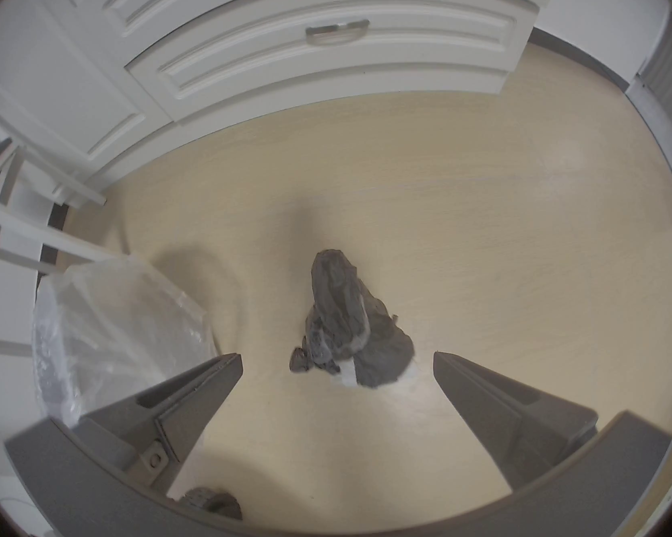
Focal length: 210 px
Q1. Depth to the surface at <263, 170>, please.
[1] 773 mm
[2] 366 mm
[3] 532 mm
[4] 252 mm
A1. 2

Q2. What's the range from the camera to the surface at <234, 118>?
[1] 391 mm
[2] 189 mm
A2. 1

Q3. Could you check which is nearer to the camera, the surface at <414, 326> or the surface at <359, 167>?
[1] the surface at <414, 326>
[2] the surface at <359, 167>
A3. 1

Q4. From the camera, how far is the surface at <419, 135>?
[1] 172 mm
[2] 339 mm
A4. 2

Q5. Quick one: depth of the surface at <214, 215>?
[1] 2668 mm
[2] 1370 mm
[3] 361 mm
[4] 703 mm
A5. 3

